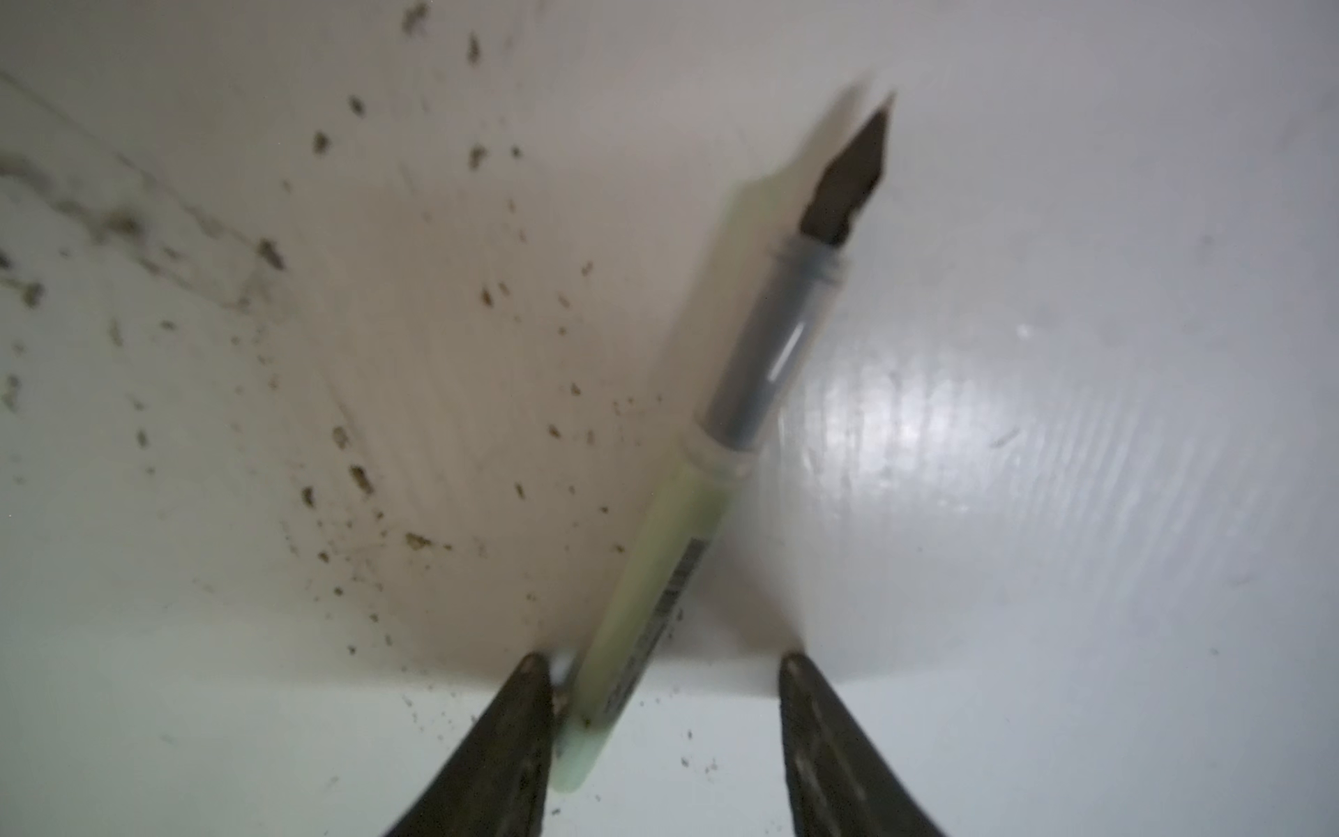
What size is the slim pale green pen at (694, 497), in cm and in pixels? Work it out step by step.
Real span ≈ 13.0 cm
Endpoints: (553, 787), (890, 97)
Span in the image = sqrt((890 - 553)^2 + (787 - 97)^2) = 768 px
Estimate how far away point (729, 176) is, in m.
0.06
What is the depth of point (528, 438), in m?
0.07
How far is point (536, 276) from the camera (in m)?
0.06
